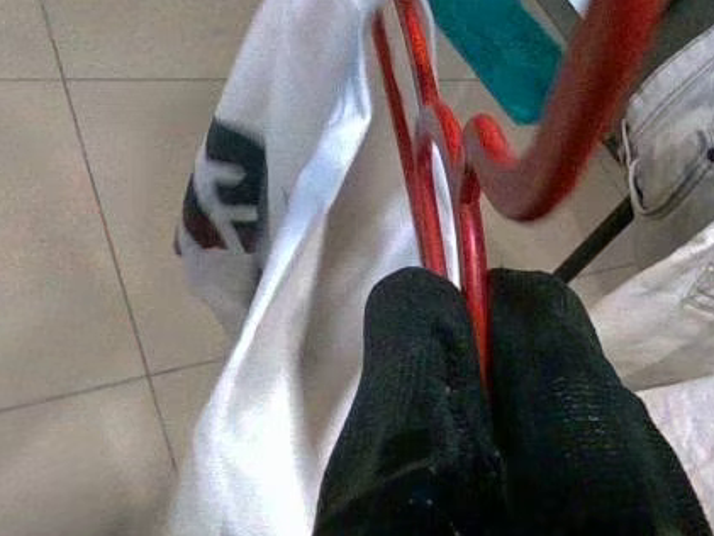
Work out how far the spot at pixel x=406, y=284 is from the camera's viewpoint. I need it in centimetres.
8.2
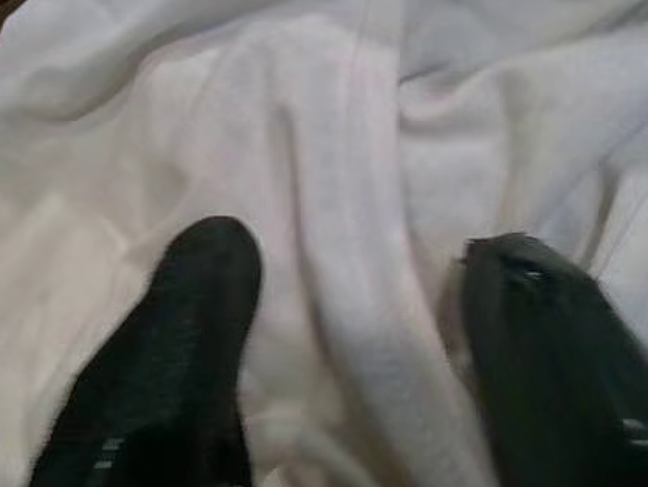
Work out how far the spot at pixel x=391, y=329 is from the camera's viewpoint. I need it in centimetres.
9.7
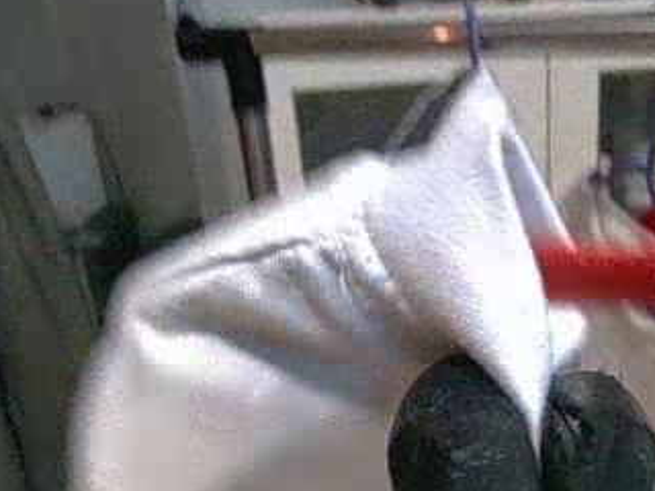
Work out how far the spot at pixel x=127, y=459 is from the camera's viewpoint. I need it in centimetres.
11.3
